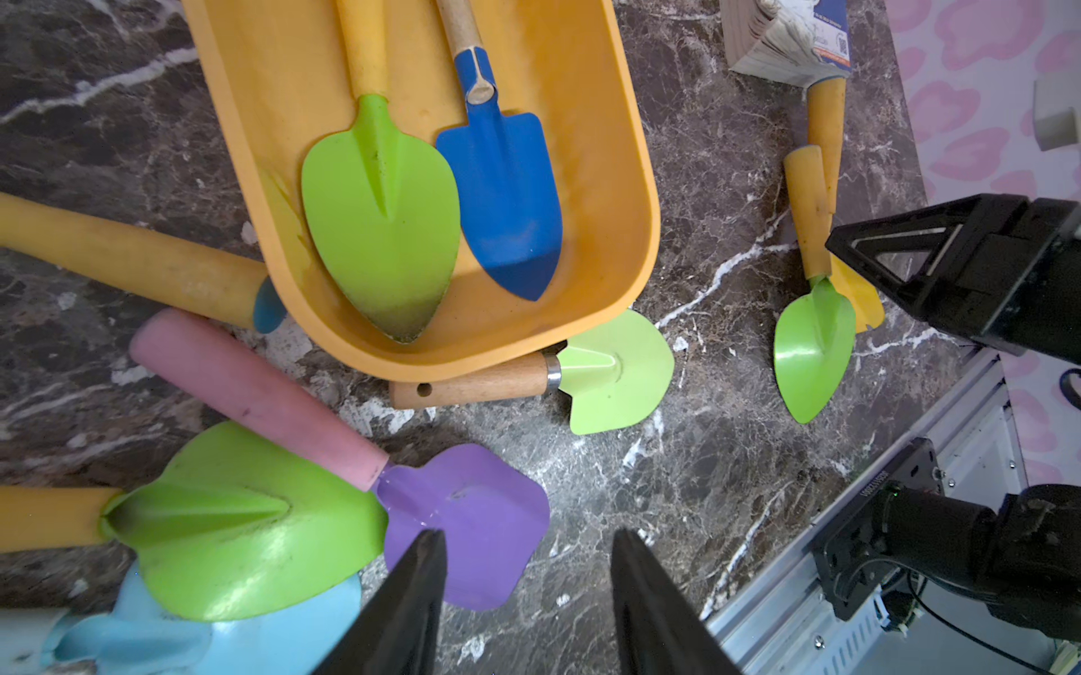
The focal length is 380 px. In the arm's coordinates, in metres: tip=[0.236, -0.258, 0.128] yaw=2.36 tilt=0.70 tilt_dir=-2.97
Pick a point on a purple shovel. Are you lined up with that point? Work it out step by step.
Purple shovel: at (463, 495)
Spot straight below the gripper: (443, 467)
Error right in the image ≈ 0.009 m
Error up in the image ≈ -0.013 m
Image right, in the arm's axes = (cos(yaw), sin(yaw)) = (cos(2.36), sin(2.36)) = (-0.710, 0.704)
Image up, in the arm's axes = (-sin(yaw), cos(yaw)) = (-0.704, -0.710)
Move = error right × image right + error up × image up = 0.009 × (-0.710, 0.704) + (-0.013) × (-0.704, -0.710) = (0.003, 0.016) m
New position = tip + move = (0.236, -0.258) + (0.003, 0.016) = (0.239, -0.242) m
Length of the move = √(0.003² + 0.016²) = 0.016 m
Lined up (within 0.02 m)? 0.016 < 0.02, so yes
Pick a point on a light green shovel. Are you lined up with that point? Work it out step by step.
Light green shovel: at (613, 367)
Spot straight below the gripper: (443, 467)
Error right in the image ≈ 0.103 m
Error up in the image ≈ 0.043 m
Image right, in the arm's axes = (cos(yaw), sin(yaw)) = (cos(2.36), sin(2.36)) = (-0.710, 0.704)
Image up, in the arm's axes = (-sin(yaw), cos(yaw)) = (-0.704, -0.710)
Move = error right × image right + error up × image up = 0.103 × (-0.710, 0.704) + 0.043 × (-0.704, -0.710) = (-0.103, 0.042) m
New position = tip + move = (0.236, -0.258) + (-0.103, 0.042) = (0.133, -0.216) m
Length of the move = √((-0.103)² + 0.042²) = 0.111 m
Lined up (within 0.02 m)? 0.111 ≥ 0.02, so no
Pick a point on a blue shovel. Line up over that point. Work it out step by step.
Blue shovel: at (493, 151)
Spot straight below the gripper: (443, 467)
Error right in the image ≈ 0.026 m
Error up in the image ≈ 0.154 m
Image right, in the arm's axes = (cos(yaw), sin(yaw)) = (cos(2.36), sin(2.36)) = (-0.710, 0.704)
Image up, in the arm's axes = (-sin(yaw), cos(yaw)) = (-0.704, -0.710)
Move = error right × image right + error up × image up = 0.026 × (-0.710, 0.704) + 0.154 × (-0.704, -0.710) = (-0.127, -0.091) m
New position = tip + move = (0.236, -0.258) + (-0.127, -0.091) = (0.109, -0.349) m
Length of the move = √((-0.127)² + (-0.091)²) = 0.156 m
Lined up before the move (within 0.02 m)? 0.156 ≥ 0.02, so no
